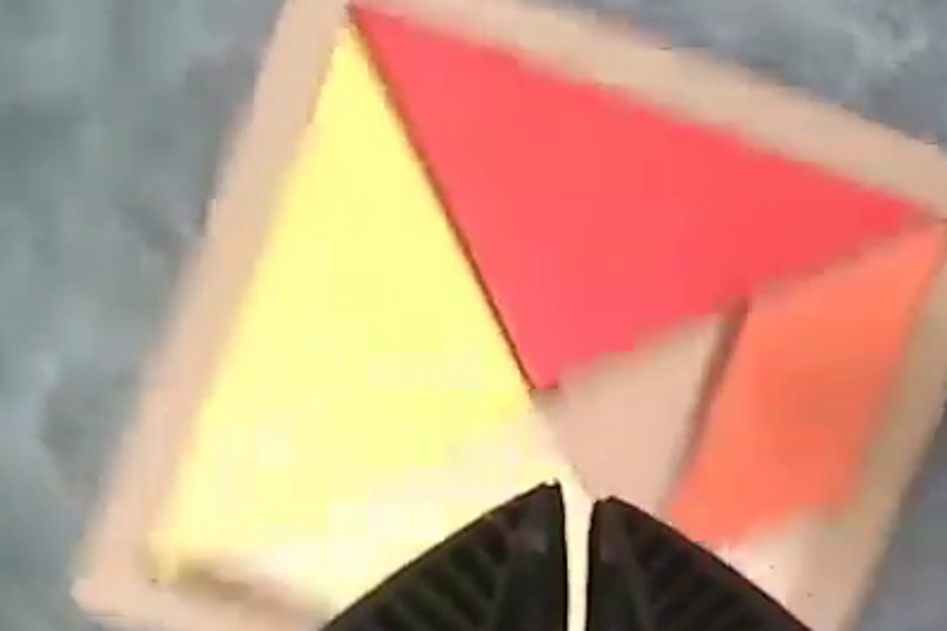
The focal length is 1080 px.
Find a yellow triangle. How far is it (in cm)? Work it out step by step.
Position in the image: (366, 364)
Edges: (246, 298), (530, 404)
Apparent span = sqrt((530 - 246)^2 + (404 - 298)^2) = 303 px
Physical span ≈ 4.9 cm
Depth = focal length * physical span / apparent span = 1080 * 4.9 / 303 = 17.5 cm
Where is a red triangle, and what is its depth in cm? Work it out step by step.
Position in the image: (615, 221)
Edges: (536, 382), (641, 105)
Apparent span = sqrt((641 - 536)^2 + (382 - 105)^2) = 296 px
Physical span ≈ 4.7 cm
Depth = focal length * physical span / apparent span = 1080 * 4.7 / 296 = 17.1 cm
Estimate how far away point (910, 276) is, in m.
0.17
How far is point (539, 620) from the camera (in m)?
0.12
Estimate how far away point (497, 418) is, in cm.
17.9
